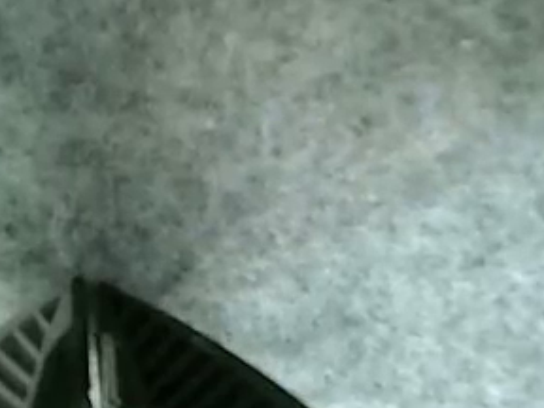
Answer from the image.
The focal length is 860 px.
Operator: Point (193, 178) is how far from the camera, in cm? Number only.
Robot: 11
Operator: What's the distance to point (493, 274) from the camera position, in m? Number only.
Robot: 0.11
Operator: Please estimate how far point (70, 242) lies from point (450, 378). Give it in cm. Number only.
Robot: 5
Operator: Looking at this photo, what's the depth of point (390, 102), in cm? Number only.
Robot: 10
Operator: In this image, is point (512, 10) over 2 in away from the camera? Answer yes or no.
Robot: yes
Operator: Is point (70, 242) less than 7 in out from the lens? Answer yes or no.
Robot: yes
